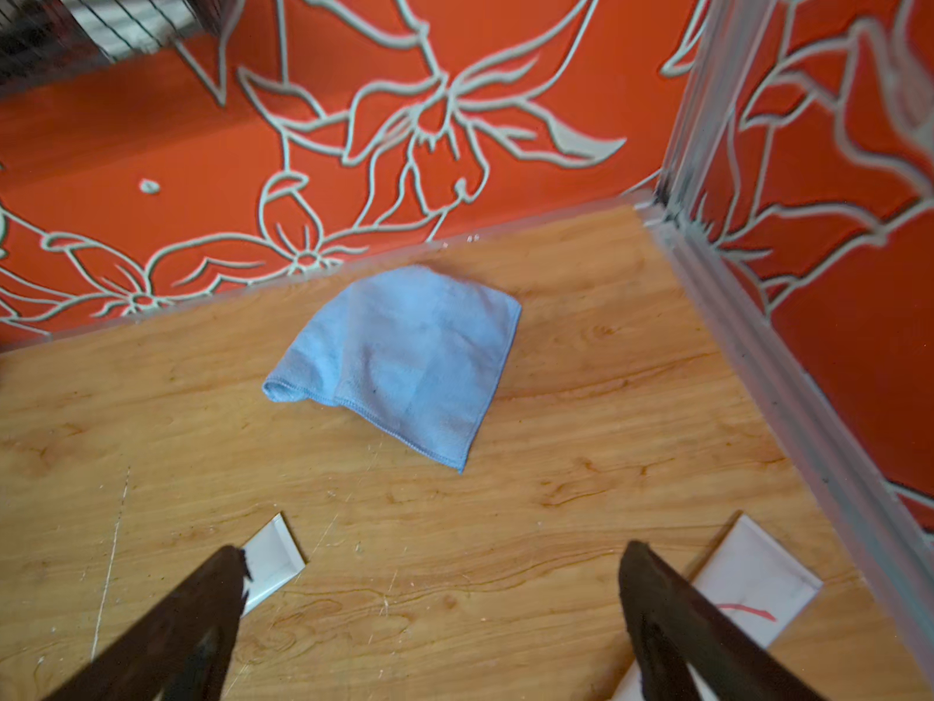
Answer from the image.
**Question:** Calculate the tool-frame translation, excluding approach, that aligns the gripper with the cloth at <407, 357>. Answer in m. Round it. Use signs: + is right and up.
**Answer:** -0.03, -0.09

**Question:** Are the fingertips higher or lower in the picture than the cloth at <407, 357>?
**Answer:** lower

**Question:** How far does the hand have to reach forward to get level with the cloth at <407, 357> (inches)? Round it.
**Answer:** 10

